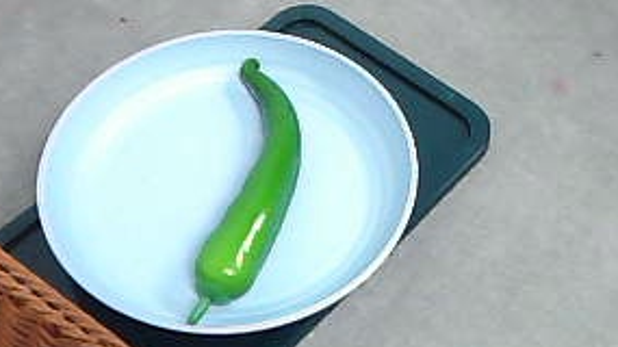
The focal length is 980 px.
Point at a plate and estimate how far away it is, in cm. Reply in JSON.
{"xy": [150, 155], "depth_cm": 55.6}
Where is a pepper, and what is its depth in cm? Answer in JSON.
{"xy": [233, 259], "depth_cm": 49.6}
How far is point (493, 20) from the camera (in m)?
0.626
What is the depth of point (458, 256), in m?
0.532
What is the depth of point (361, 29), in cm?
61.9
